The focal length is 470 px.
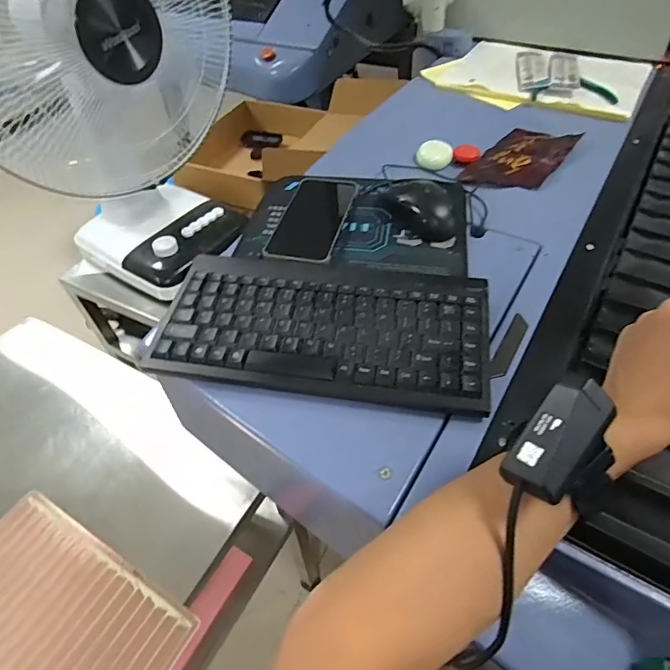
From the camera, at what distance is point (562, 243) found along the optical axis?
51.4 cm

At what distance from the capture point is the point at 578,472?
262 millimetres

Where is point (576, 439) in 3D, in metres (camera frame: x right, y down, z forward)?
(0.129, 0.056, 0.251)

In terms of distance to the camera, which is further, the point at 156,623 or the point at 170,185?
the point at 170,185

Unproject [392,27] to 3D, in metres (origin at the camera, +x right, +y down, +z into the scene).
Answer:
(0.195, -1.045, 1.594)

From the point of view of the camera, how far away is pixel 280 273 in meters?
0.477

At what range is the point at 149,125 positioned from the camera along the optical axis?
34.64 inches

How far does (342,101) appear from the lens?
4.106ft

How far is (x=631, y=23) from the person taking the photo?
0.934 m

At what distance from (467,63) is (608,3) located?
323 millimetres

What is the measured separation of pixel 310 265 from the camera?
49.9cm

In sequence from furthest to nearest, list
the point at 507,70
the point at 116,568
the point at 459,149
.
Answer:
1. the point at 507,70
2. the point at 459,149
3. the point at 116,568

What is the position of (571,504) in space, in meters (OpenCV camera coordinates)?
(0.138, 0.099, 0.273)

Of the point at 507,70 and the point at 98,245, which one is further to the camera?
the point at 98,245

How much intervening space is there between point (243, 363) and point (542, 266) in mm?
330

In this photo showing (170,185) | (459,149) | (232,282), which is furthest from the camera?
(170,185)

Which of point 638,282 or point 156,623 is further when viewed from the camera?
point 156,623

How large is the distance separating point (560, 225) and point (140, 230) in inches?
32.17

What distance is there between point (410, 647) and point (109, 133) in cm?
94.4

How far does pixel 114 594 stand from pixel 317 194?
0.564m

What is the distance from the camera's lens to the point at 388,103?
31.97 inches

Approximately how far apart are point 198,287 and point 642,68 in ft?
2.708

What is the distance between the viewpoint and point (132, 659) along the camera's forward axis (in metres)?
0.520
